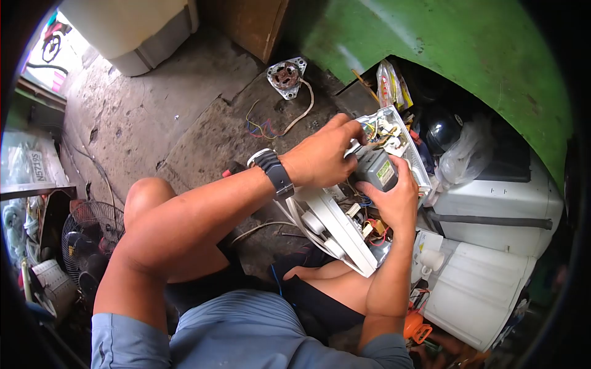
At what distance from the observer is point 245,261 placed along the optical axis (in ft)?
2.333

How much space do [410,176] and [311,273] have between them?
1.405 feet

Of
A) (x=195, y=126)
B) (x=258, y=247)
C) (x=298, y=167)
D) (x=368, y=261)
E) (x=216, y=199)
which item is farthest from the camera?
(x=258, y=247)

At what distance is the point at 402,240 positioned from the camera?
286 mm

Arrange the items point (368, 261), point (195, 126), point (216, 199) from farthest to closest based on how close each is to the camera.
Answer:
point (195, 126)
point (368, 261)
point (216, 199)

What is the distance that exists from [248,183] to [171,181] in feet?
1.930

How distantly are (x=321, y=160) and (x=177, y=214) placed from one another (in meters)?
0.179

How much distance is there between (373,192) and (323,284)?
1.092 ft

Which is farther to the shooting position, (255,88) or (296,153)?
(255,88)

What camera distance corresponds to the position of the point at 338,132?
0.245 meters

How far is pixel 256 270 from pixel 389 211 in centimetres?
62.4

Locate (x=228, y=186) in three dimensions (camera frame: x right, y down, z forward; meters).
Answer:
(-0.069, 0.006, 0.205)

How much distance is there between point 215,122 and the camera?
2.187 ft

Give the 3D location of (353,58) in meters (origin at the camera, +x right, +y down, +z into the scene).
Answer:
(0.207, -0.409, 0.503)

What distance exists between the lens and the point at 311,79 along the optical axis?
29.81 inches

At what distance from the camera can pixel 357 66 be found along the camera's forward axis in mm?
524

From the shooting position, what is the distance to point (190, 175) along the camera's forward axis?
25.14 inches

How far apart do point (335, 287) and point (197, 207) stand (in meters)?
0.437

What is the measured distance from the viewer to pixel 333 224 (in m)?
0.301

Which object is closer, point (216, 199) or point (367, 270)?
point (216, 199)

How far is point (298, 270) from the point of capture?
60.1 centimetres

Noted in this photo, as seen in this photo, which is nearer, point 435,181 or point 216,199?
point 216,199

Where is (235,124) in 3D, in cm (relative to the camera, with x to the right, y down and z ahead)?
(-21.1, -22.3, 69.0)
